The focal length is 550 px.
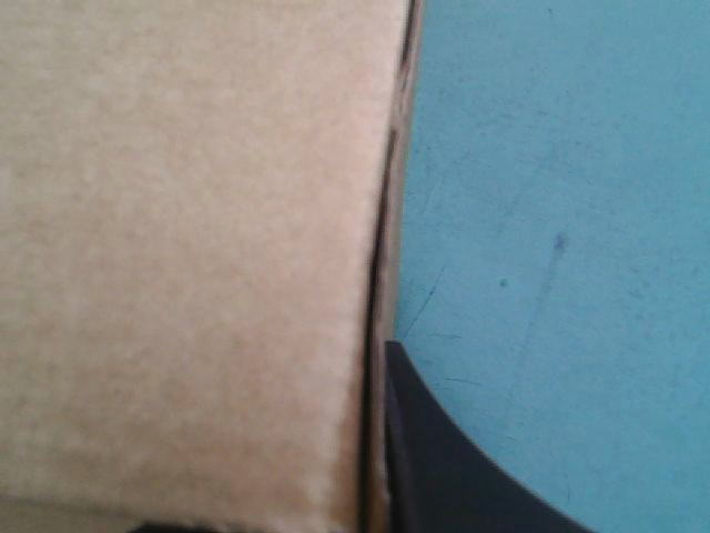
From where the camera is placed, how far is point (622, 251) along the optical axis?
286mm

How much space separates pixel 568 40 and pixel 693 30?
0.233ft

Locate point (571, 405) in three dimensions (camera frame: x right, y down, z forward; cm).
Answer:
(10.6, 8.0, 26.8)

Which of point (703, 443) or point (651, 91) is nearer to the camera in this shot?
point (703, 443)

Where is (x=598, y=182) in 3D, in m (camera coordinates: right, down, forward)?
(0.131, -0.031, 0.296)

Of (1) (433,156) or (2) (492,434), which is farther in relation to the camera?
(1) (433,156)

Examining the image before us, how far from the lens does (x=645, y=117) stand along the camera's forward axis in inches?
12.00

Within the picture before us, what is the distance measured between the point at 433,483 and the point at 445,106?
0.886 feet

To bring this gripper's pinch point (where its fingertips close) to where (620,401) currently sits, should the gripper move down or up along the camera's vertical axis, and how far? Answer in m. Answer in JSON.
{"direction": "down", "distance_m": 0.045}

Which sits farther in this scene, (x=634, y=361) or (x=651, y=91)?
(x=651, y=91)

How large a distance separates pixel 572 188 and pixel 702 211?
66 millimetres

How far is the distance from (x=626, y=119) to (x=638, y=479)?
0.607ft

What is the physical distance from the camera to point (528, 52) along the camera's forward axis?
0.320 metres

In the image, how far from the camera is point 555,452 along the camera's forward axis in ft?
0.863

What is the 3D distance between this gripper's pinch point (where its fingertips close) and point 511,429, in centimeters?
17.3

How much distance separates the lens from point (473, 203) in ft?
0.977

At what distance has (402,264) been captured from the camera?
291 millimetres

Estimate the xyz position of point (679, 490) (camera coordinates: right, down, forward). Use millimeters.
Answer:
(151, 116, 256)

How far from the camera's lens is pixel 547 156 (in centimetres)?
30.2

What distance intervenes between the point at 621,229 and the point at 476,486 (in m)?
0.255

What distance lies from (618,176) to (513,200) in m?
0.058

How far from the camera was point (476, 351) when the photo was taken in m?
0.277

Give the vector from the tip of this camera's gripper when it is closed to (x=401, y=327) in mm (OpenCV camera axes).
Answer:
(23, 12, 161)

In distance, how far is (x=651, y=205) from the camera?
0.955ft

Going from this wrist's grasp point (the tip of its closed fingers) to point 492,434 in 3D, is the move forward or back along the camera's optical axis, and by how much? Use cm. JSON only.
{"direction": "forward", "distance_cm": 14.4}
